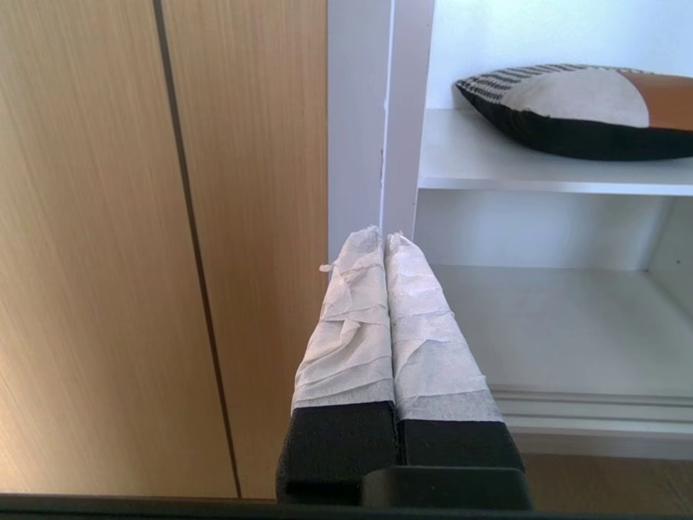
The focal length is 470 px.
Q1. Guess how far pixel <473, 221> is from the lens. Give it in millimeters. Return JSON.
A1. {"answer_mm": 1259}

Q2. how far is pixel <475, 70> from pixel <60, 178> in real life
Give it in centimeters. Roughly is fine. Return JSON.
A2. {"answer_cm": 89}

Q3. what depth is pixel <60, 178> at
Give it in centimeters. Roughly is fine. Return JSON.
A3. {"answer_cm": 63}

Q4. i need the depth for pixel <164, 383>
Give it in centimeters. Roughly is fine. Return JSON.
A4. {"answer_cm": 78}

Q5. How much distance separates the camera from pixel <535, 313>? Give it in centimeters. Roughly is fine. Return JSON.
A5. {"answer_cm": 116}

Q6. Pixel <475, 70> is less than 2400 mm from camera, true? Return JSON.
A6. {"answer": true}

